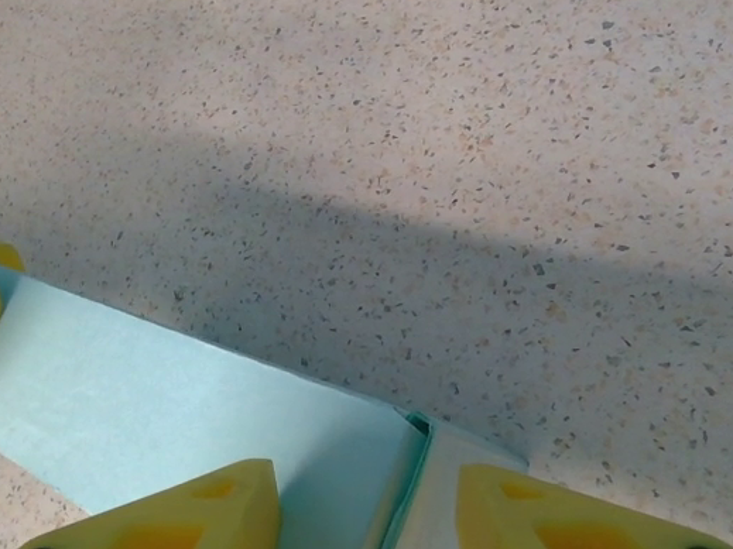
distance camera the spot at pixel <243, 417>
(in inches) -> 4.1 in
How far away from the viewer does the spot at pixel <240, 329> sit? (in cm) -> 24.5 cm
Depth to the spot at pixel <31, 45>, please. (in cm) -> 42.4 cm
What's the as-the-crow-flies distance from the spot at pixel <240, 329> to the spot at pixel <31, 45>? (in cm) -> 33.7 cm
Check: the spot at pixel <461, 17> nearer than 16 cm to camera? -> No
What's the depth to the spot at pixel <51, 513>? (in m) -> 0.253 m
